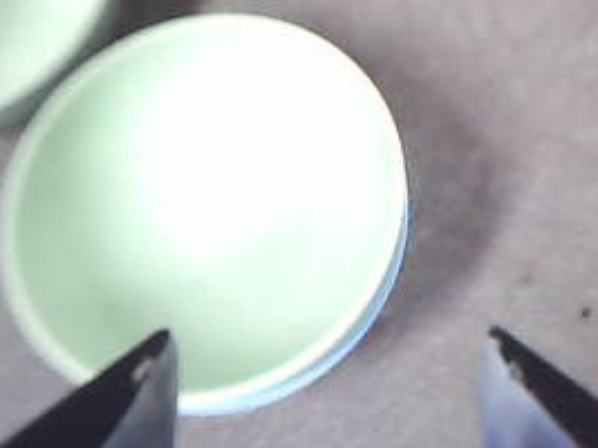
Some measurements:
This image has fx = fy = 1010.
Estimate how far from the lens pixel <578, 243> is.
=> 14.9 inches
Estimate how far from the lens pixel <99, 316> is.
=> 14.1 inches
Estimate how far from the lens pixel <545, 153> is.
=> 15.3 inches
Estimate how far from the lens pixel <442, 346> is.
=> 14.9 inches
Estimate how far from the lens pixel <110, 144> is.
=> 15.1 inches
